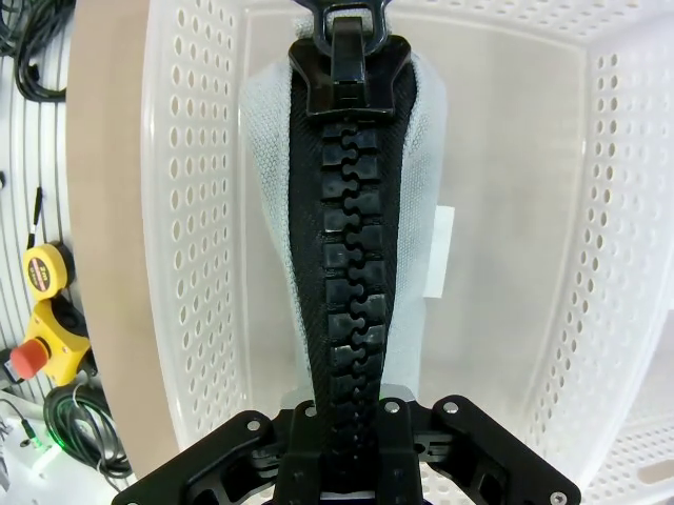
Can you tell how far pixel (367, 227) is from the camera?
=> 3.4 in
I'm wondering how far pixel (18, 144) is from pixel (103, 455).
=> 16.9 in
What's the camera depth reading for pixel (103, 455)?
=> 16.5 in
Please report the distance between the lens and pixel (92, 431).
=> 16.7 in
